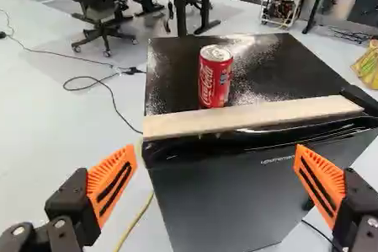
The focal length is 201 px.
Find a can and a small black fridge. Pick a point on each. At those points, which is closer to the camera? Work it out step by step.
Can: at (215, 77), depth ≈ 36.0 cm
Small black fridge: at (224, 208), depth ≈ 48.7 cm
Comparison: 36.0 < 48.7
Closer: can
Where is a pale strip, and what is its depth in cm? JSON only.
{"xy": [254, 116], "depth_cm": 38.0}
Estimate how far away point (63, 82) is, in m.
1.677
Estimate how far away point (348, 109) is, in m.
0.405
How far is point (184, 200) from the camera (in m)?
0.416
